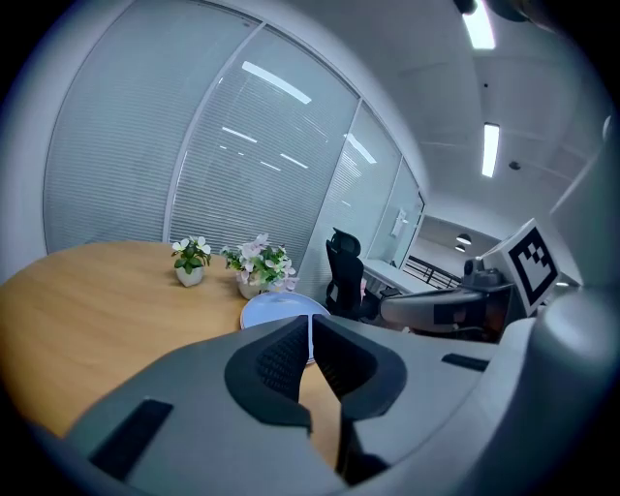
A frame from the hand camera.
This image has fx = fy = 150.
the spot at (426, 209) depth (from camera) - 304 cm
the spot at (293, 209) distance to camera - 113 cm
camera range to the spot at (426, 239) - 347 cm
depth reading for the spot at (306, 184) - 112 cm
closer to viewer the spot at (259, 231) vs the spot at (334, 192) - the spot at (259, 231)
